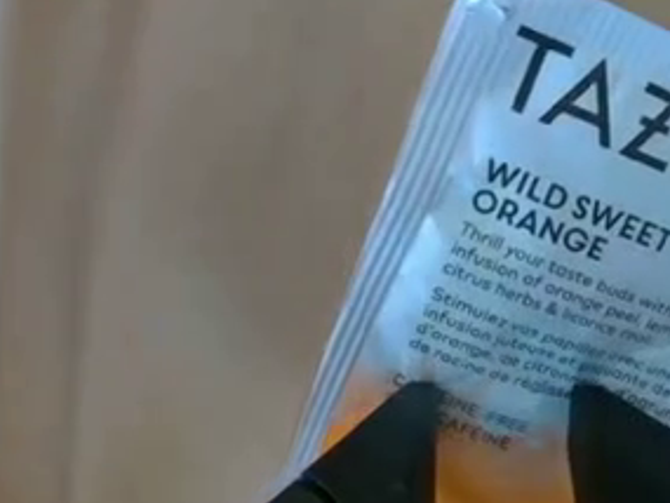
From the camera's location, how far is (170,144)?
0.095 metres

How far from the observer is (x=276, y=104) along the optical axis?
9.3cm

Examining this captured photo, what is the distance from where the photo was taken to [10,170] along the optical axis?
0.097m

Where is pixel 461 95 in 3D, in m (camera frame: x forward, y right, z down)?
(0.091, 0.015, -0.019)

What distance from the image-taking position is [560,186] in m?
0.094

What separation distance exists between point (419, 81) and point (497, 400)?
1.79 inches

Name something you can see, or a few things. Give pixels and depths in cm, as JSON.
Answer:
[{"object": "white-and-orange tea packet", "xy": [603, 215], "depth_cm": 9.5}]

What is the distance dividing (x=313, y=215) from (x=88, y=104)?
29 mm

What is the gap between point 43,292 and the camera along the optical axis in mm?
102

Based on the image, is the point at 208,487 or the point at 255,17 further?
the point at 208,487

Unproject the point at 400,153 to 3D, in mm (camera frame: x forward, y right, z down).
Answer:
(94, 8, -12)

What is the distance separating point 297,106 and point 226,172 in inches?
0.47

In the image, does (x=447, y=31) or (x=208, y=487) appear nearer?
(x=447, y=31)

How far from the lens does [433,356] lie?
10.3 cm

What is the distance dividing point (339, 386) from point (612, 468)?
39mm

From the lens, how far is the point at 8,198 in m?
0.098

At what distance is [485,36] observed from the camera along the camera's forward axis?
0.089 metres
